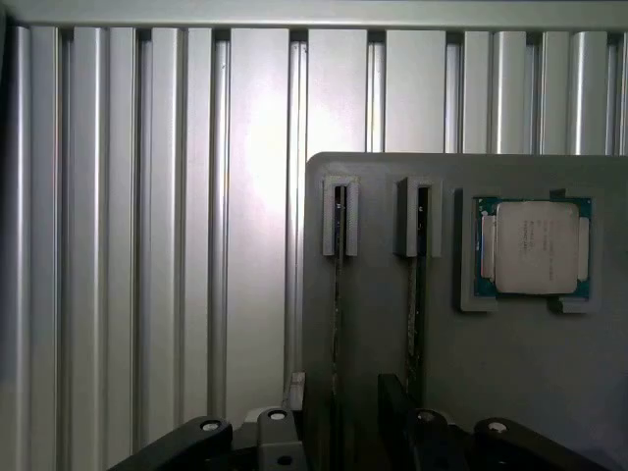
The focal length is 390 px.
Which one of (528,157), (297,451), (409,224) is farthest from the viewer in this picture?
(528,157)

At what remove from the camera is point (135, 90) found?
0.653 ft

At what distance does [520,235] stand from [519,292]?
2.6 cm

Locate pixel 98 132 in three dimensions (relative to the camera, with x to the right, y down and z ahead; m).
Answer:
(-0.111, -0.056, 0.199)

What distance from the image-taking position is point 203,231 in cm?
20.0

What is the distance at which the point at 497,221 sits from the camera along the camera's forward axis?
17.4cm

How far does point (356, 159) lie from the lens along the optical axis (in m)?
0.189

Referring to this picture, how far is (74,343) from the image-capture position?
0.661 ft

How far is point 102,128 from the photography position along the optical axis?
199mm

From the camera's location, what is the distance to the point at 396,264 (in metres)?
0.189

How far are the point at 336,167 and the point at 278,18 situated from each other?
84mm

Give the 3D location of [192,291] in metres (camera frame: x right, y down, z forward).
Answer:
(-0.063, 0.027, 0.201)

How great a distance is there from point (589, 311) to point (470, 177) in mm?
83

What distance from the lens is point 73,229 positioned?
0.661 ft

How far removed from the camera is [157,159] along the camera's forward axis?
0.654ft

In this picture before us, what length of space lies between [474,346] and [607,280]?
0.238 ft

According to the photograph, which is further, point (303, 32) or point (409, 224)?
point (303, 32)

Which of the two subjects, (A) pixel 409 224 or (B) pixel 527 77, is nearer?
(A) pixel 409 224

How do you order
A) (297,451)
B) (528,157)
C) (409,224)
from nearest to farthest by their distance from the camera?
(297,451) → (409,224) → (528,157)

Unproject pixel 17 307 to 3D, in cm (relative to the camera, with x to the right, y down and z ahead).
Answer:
(-15.5, 3.5, 20.1)

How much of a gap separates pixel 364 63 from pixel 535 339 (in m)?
0.162

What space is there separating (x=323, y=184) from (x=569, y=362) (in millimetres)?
149

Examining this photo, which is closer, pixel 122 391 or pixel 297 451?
pixel 297 451
